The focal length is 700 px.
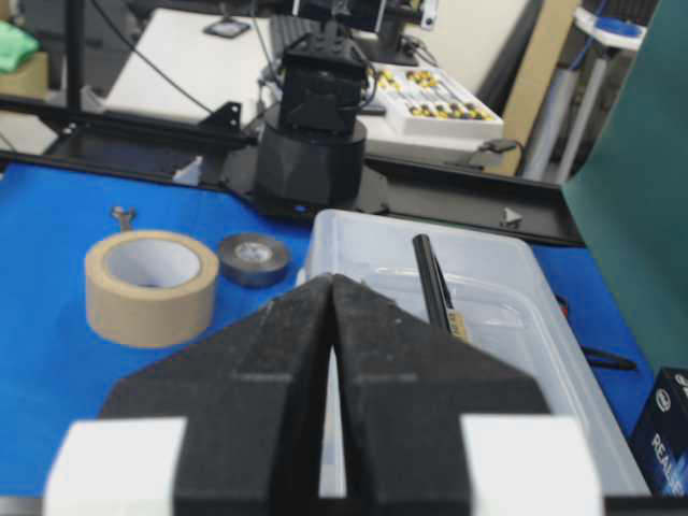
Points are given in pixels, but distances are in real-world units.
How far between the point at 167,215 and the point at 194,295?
225 millimetres

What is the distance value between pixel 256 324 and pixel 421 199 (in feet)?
2.634

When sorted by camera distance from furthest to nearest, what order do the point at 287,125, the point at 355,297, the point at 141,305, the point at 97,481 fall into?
the point at 287,125, the point at 141,305, the point at 355,297, the point at 97,481

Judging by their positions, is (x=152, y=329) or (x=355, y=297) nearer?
(x=355, y=297)

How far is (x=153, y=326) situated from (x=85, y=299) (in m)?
0.085

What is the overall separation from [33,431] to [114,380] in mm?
71

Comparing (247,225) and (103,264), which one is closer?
(103,264)

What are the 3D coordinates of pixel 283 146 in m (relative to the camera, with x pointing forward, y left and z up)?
(0.737, 0.060, 0.128)

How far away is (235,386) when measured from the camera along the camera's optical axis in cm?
8.7

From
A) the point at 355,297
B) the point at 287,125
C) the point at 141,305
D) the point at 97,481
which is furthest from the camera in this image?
the point at 287,125

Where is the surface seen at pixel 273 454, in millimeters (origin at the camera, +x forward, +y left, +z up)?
(78, 7, -21)

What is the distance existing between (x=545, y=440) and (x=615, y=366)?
0.618 metres

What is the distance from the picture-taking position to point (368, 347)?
0.102m

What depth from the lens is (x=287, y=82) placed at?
2.292 ft

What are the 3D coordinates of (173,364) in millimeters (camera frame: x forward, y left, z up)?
(94, 22, -13)

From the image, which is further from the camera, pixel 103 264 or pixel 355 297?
pixel 103 264

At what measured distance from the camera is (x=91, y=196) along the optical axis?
2.495 ft

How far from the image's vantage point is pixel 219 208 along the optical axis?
2.581 feet

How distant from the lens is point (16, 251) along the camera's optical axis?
648 millimetres

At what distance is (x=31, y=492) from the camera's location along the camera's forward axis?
0.434 metres

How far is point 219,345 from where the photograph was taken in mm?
103

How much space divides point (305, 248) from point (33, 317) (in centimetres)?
28.0

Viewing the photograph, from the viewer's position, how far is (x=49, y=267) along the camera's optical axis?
635 mm
